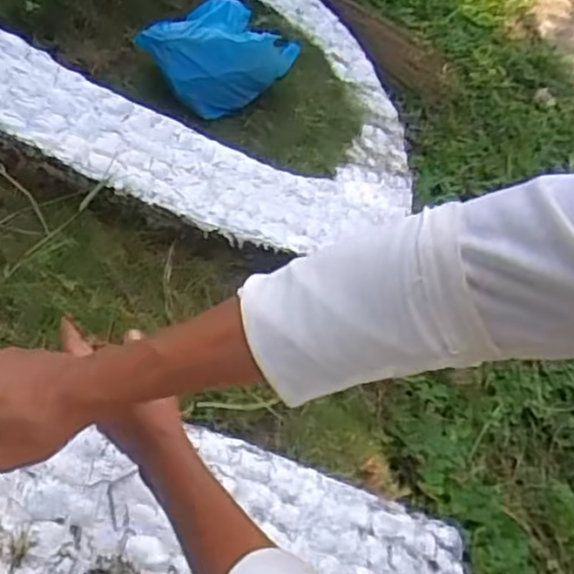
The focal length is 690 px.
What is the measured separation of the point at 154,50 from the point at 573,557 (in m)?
1.103

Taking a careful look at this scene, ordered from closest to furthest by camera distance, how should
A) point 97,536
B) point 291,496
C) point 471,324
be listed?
point 471,324, point 97,536, point 291,496

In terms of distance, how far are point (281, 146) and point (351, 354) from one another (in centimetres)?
92.2

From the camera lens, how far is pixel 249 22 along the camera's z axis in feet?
3.940

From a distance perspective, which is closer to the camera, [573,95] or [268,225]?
[268,225]

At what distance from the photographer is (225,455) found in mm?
805

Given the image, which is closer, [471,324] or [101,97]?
[471,324]

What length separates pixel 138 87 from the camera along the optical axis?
123.8 cm

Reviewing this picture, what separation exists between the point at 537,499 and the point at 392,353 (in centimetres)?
111.8

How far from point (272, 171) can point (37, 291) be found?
1.446 ft

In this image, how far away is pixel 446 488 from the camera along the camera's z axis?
46.31 inches

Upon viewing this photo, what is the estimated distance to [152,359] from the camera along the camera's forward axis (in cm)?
38.1

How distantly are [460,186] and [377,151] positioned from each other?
49.1 cm

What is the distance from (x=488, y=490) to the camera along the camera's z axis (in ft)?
4.205

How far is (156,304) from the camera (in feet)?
2.953

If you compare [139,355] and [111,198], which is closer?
[139,355]

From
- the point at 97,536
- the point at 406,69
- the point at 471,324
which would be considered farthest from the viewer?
the point at 406,69

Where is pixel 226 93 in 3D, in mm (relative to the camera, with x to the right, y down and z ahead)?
(-106, -339, 1175)

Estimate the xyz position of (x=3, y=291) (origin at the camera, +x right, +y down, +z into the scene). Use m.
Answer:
(-0.324, 0.005, 0.760)

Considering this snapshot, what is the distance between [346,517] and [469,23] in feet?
5.568

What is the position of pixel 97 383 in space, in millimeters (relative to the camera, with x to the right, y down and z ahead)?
(-108, 54, 386)

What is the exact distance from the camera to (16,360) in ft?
1.348

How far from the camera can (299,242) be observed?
1028 mm
